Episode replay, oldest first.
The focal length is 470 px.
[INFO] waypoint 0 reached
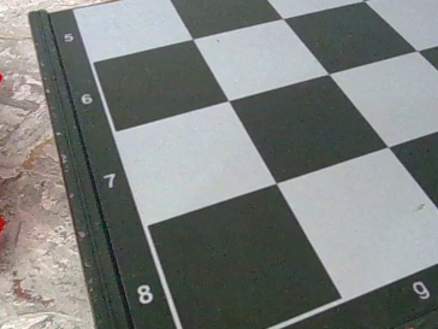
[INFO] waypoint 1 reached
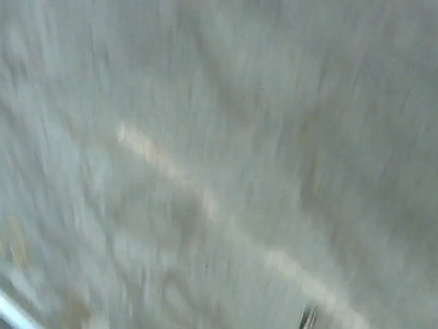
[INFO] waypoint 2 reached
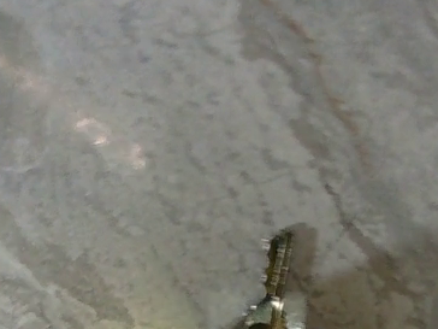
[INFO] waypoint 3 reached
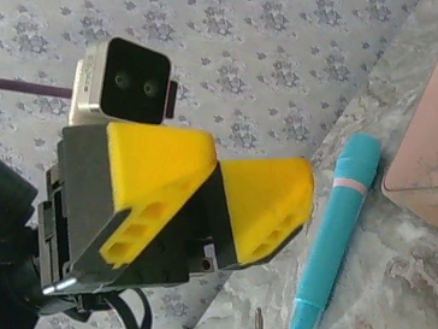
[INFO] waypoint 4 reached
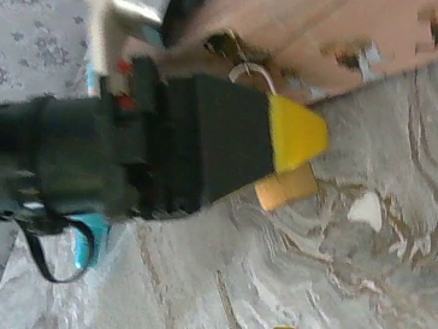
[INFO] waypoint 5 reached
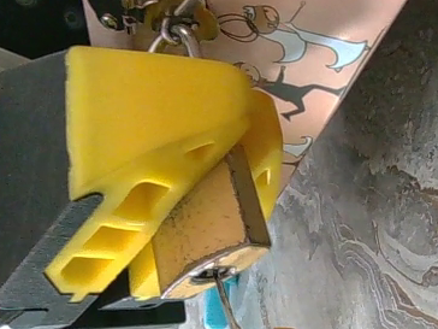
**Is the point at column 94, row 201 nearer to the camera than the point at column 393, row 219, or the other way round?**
The point at column 94, row 201

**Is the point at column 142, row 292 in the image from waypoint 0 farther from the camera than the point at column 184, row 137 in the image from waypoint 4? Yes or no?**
No

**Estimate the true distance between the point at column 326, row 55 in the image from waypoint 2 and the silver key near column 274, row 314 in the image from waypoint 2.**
About 1.8 inches

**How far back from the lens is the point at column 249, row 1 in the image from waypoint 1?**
About 6.0 inches

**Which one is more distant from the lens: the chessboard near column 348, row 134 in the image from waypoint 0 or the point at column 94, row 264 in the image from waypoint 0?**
The chessboard near column 348, row 134 in the image from waypoint 0

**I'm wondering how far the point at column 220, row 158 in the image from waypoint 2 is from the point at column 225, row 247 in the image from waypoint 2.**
About 0.7 inches

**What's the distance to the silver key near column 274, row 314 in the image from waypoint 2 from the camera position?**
About 3.3 inches

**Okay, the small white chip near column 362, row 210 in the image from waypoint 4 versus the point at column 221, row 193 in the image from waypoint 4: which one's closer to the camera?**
The point at column 221, row 193 in the image from waypoint 4

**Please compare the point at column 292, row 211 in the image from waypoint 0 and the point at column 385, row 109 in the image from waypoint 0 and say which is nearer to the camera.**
The point at column 292, row 211 in the image from waypoint 0

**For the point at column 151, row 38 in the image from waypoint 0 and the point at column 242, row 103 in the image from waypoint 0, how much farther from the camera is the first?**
About 1.1 inches

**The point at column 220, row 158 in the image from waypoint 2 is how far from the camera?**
About 3.2 inches

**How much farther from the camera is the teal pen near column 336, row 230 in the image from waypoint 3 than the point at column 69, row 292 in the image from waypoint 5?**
14.7 inches

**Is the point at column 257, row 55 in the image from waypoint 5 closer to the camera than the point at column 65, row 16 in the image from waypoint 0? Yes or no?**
Yes

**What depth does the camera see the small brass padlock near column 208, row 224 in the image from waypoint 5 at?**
About 3.8 inches

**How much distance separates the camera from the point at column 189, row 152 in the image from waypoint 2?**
About 3.2 inches

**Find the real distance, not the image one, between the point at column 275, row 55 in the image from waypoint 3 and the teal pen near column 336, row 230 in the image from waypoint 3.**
About 13.4 inches

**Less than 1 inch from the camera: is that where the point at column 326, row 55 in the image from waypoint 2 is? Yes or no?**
No

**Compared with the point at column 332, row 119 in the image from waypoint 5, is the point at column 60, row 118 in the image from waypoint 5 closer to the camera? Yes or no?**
Yes

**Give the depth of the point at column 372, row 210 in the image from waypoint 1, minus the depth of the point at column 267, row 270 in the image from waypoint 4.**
-5.0 inches

